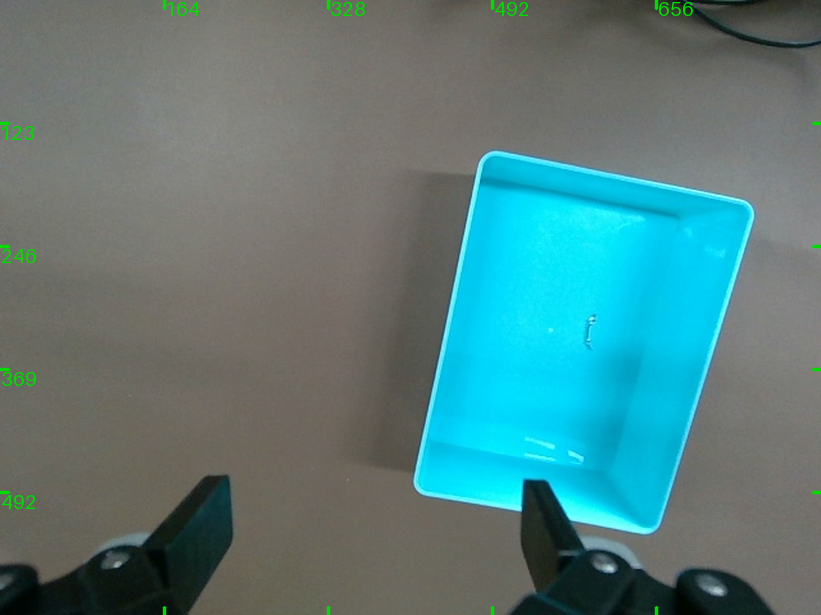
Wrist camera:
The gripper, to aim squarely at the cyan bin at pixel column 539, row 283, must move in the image up.
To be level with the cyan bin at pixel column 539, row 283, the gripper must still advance 38 cm.
